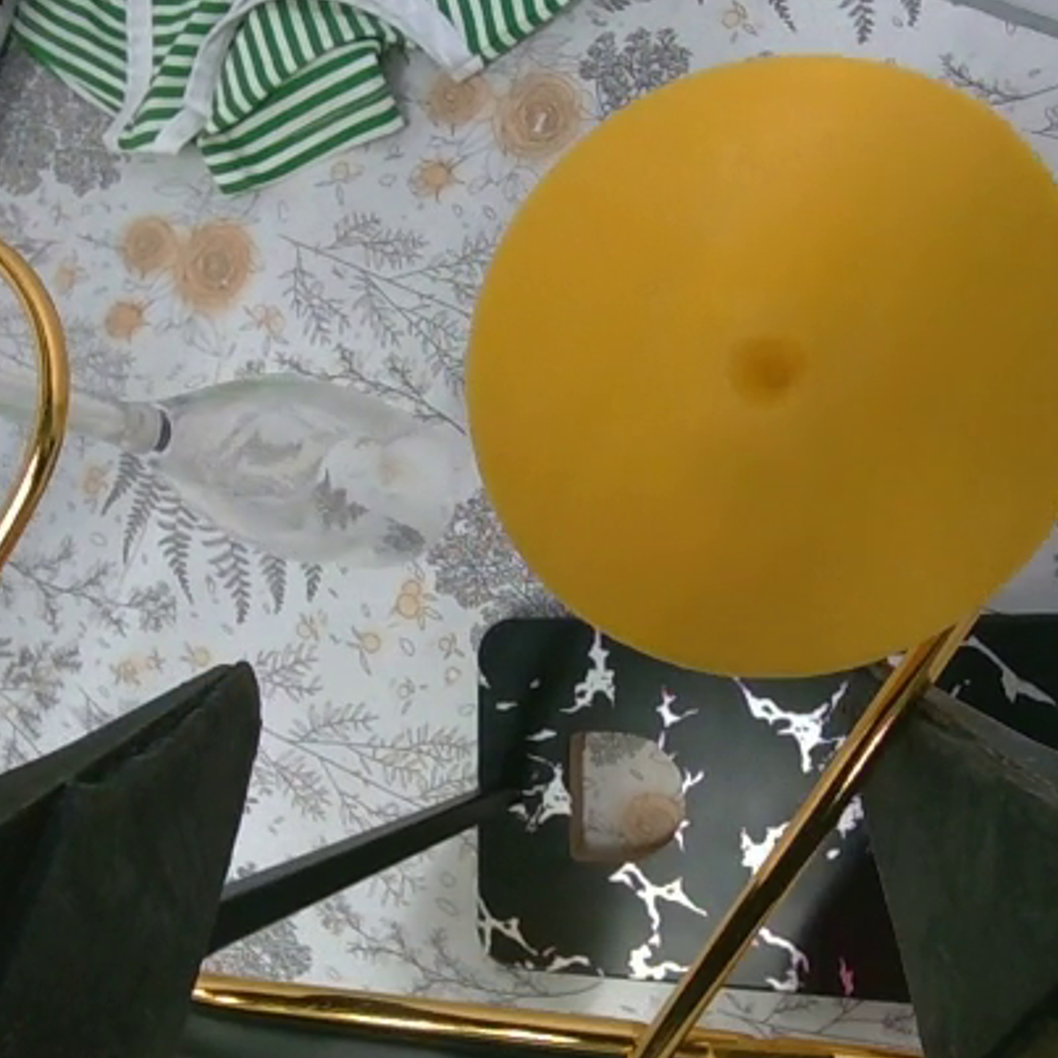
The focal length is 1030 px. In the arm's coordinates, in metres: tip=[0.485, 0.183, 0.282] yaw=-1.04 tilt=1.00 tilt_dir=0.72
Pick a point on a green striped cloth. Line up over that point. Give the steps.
Green striped cloth: pixel (224, 30)
Where the gripper would land: (754, 666)
Offset right in the image ~ -0.234 m
Offset up in the image ~ 0.291 m
Image right, in the arm's axes = (cos(yaw), sin(yaw)) = (cos(-1.04), sin(-1.04)) = (0.506, -0.862)
Image up, in the arm's axes = (-sin(yaw), cos(yaw)) = (0.862, 0.506)
Move = offset right * image right + offset up * image up = -0.234 * (0.506, -0.862) + 0.291 * (0.862, 0.506) = (0.132, 0.349) m
Target = tip + move = (0.485, 0.183) + (0.132, 0.349) = (0.617, 0.532) m
Distance to move = sqrt(0.132**2 + 0.349**2) = 0.373 m
Lined up to begin with (within 0.02 m)? 0.373 >= 0.02, so no
